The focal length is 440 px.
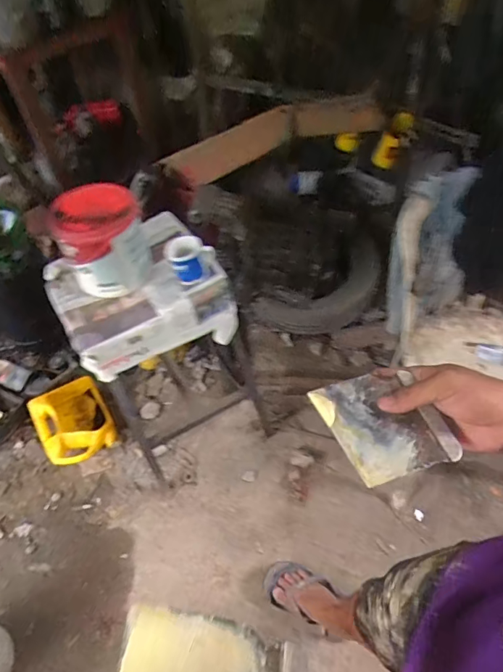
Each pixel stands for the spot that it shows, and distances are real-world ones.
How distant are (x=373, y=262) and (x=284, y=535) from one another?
1.000m

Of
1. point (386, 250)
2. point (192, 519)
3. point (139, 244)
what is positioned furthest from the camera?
point (386, 250)

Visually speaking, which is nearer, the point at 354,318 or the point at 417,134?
the point at 417,134

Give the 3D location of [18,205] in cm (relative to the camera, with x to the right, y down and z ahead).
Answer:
(-114.2, -63.8, 217.6)

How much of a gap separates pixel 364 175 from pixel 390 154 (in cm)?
30.9

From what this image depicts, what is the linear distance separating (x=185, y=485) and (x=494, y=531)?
93.2 cm

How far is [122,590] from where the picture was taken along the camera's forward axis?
130.2 cm

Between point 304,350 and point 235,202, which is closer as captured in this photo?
point 235,202

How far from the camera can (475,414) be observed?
40.7 centimetres

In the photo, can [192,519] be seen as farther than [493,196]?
Yes

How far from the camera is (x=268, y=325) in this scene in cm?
183.1

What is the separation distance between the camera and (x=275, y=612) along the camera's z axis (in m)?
1.241

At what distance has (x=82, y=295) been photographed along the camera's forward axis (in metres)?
1.044

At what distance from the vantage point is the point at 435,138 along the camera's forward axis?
1553 millimetres

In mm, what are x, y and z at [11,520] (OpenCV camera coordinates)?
(-771, 592, 1425)

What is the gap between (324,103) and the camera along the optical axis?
1470 mm

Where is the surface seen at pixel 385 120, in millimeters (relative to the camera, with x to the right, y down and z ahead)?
(433, -698, 1437)

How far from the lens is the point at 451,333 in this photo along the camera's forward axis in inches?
49.89

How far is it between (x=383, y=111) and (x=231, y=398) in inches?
40.06

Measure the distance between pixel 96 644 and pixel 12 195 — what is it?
1.891m

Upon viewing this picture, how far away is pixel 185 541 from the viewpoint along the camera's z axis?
1362mm

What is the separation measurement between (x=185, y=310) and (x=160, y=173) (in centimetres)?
135.2

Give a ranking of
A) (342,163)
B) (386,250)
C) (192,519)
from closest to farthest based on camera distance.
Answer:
1. (192,519)
2. (386,250)
3. (342,163)
